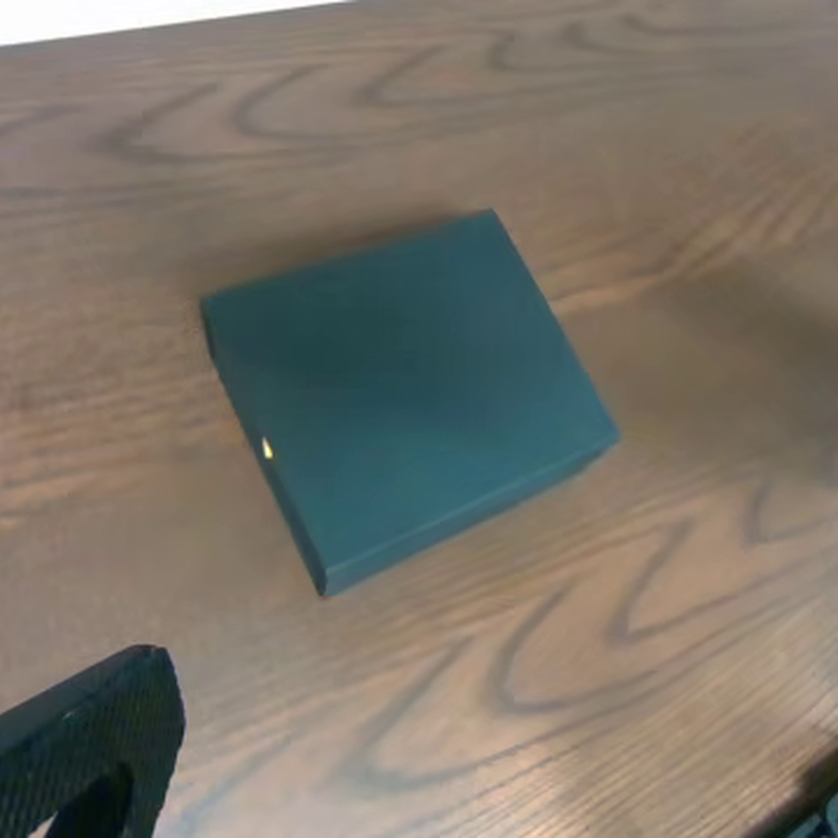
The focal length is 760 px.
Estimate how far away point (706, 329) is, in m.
0.641
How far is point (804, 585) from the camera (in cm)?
57.9
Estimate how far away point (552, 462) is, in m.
0.464
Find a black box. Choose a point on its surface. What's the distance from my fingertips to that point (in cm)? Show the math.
Where the fingertips would meet: at (512, 688), depth: about 9.5 cm
Black box: at (417, 408), depth: about 45.1 cm
Ahead = object depth - fingertip depth = 45.1 - 9.5 = 35.6 cm
Right of the fingertips: about -6.0 cm
Down from the fingertips: about -4.1 cm
Total distance = sqrt(ahead^2 + right^2 + down^2) = sqrt(35.6^2 + (-6.0)^2 + (-4.1)^2) = 36.3 cm
